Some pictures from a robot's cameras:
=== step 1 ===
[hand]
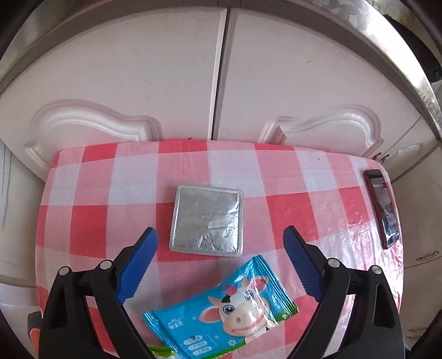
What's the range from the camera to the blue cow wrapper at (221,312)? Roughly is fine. 11 cm
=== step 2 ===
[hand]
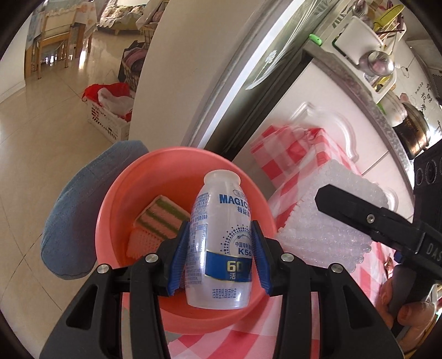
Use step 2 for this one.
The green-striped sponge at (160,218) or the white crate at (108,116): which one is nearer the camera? The green-striped sponge
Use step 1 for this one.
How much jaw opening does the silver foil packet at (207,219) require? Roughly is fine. 6 cm
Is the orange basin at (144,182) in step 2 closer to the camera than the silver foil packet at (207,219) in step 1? No
